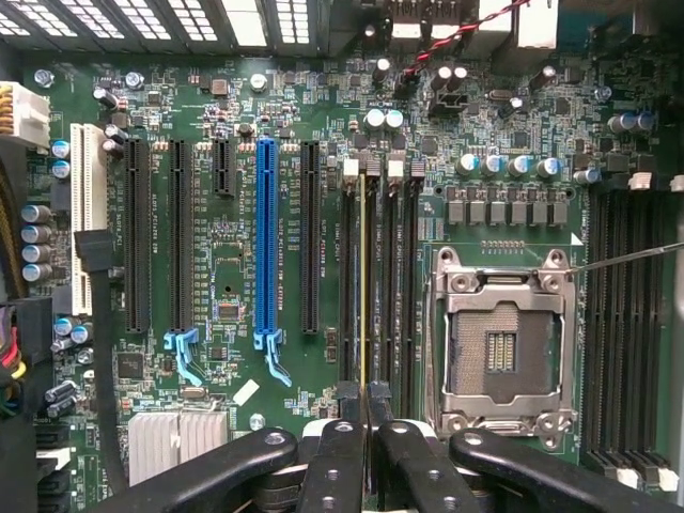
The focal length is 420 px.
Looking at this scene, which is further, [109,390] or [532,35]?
[109,390]

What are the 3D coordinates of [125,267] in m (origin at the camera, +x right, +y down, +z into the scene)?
(-0.101, 0.003, 0.196)

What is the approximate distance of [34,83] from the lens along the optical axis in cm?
19.9

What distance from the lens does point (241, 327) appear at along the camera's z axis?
20.8 centimetres

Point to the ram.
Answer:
(363,279)

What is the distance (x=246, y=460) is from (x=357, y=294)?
0.123m

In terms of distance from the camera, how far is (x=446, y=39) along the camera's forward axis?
17.3 cm

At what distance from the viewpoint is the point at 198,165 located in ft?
0.671

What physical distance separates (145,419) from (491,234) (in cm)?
19.1

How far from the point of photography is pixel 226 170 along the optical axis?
196 mm

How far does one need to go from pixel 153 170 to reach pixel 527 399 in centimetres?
21.6

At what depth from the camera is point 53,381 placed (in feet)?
0.670

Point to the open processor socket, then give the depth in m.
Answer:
[498, 343], 0.211 m

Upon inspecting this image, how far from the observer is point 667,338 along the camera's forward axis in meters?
0.218

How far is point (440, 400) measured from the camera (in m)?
0.210

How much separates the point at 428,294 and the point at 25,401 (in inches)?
7.41

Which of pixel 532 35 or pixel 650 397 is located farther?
pixel 650 397

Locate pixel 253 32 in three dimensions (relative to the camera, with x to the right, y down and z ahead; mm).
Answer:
(-38, -101, 184)
